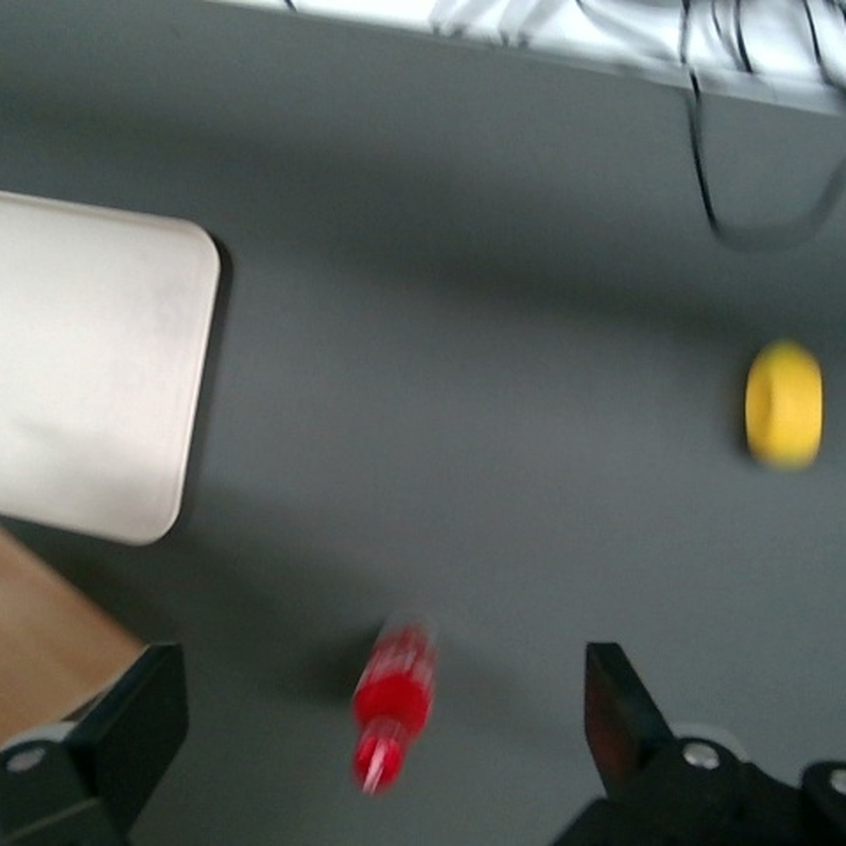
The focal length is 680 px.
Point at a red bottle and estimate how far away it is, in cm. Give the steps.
Location: (392, 698)
Edge pixels: (353, 707), (432, 707)
Size in the image = 432 − 353 = 79 px
Real size ≈ 5.2 cm
Distance from the camera = focal length × real size ÷ size in the image = 680 × 5.2 ÷ 79 = 44.8 cm
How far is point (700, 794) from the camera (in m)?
0.09
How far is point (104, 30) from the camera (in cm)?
56.5
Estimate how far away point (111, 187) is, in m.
0.57
